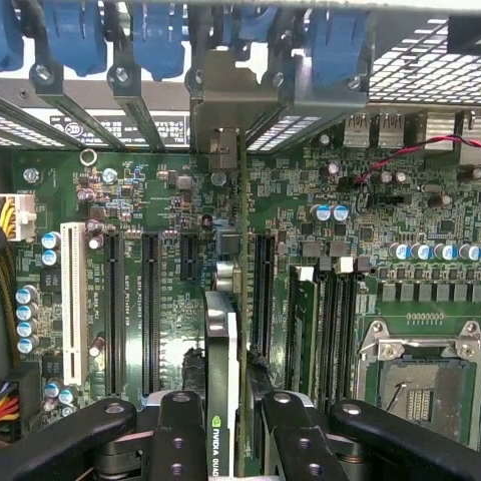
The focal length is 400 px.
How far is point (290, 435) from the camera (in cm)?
8.7
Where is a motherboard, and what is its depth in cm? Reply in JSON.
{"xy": [176, 200], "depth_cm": 21.3}
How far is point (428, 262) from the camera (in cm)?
22.1
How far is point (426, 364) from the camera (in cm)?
22.6
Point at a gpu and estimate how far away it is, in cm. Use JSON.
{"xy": [224, 351], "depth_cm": 13.4}
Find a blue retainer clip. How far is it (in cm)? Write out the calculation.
Pixel: (156, 34)
Edges: (132, 41), (181, 40)
Span in pixels = √((181 - 132)² + (41 - 40)²) = 49 px
True span ≈ 1.1 cm
Depth = focal length · true span / span in pixels = 400 · 1.1 / 49 = 9.0 cm
